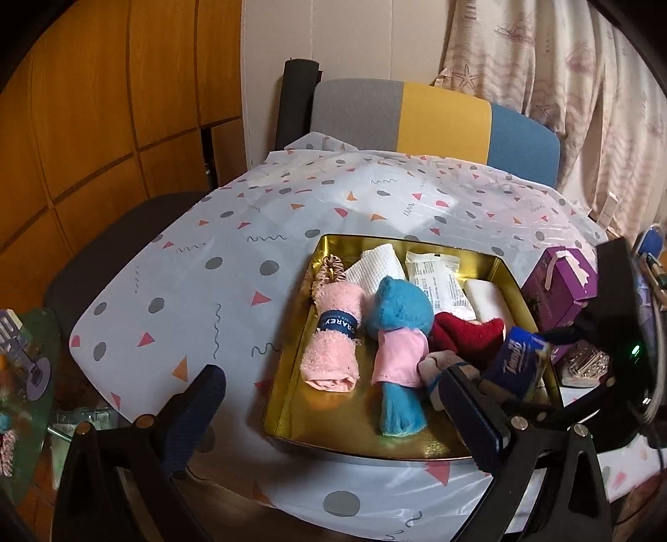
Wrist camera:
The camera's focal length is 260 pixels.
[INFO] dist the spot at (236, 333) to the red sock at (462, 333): 260 millimetres
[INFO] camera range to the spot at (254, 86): 1051 millimetres
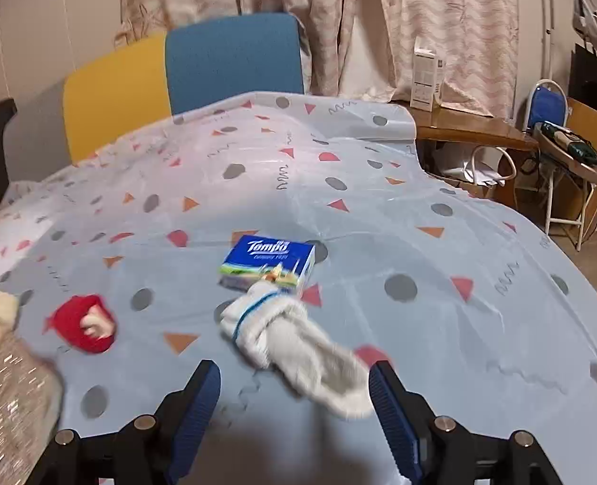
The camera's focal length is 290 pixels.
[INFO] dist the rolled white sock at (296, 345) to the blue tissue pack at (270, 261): 93 millimetres
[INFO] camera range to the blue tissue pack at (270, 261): 253 millimetres
